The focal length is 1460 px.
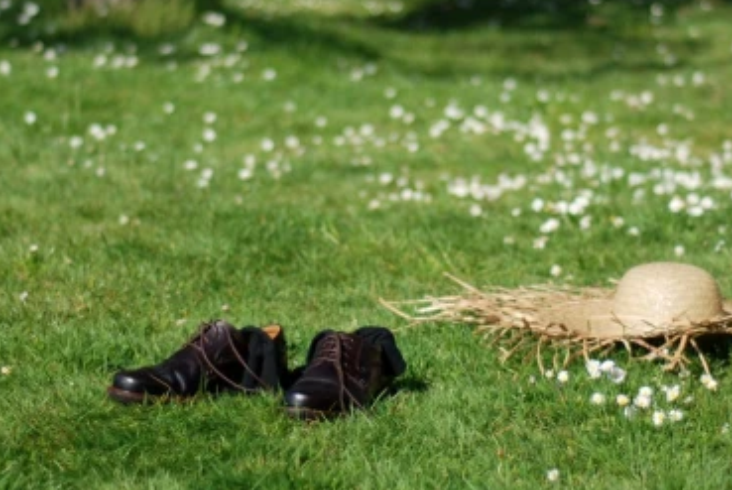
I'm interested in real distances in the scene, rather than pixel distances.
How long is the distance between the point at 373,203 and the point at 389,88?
10.7 feet

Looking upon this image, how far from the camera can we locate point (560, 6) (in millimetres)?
14473

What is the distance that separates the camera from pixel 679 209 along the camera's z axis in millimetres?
7121

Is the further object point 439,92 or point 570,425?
point 439,92

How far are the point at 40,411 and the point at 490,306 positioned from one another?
1.68 meters

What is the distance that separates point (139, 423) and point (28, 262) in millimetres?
1922

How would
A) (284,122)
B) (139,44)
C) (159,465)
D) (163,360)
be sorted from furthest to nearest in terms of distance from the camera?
(139,44) > (284,122) > (163,360) > (159,465)

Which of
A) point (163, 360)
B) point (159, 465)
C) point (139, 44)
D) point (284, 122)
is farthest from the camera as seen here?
point (139, 44)

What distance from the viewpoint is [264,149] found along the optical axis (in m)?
8.53

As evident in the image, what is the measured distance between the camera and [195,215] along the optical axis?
7.10m

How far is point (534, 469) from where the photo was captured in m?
4.17

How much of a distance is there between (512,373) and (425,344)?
46cm

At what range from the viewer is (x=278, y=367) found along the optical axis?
188 inches

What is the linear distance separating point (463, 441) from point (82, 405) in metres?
1.22

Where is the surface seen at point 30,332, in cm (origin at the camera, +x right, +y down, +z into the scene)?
(-122, 32, 536)

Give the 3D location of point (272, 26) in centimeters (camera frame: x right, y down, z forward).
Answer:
(-76, -177, 1178)

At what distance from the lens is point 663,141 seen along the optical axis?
29.6 feet

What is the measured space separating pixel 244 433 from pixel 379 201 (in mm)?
3082

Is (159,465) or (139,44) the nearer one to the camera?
(159,465)

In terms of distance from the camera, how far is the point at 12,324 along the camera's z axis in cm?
546

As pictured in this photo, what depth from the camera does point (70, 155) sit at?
826 centimetres

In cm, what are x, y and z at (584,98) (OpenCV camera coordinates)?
(155, -104, 1031)

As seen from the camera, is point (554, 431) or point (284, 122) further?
point (284, 122)
